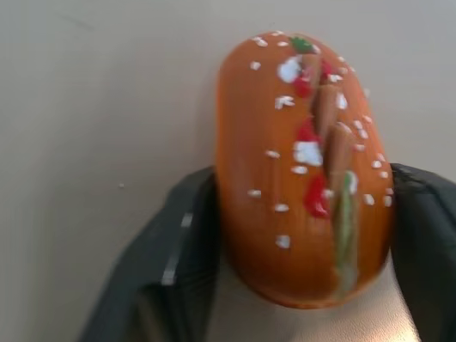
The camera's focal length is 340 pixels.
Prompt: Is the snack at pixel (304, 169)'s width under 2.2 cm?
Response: no

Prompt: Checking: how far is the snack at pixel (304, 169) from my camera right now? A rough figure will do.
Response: 3 in or so.

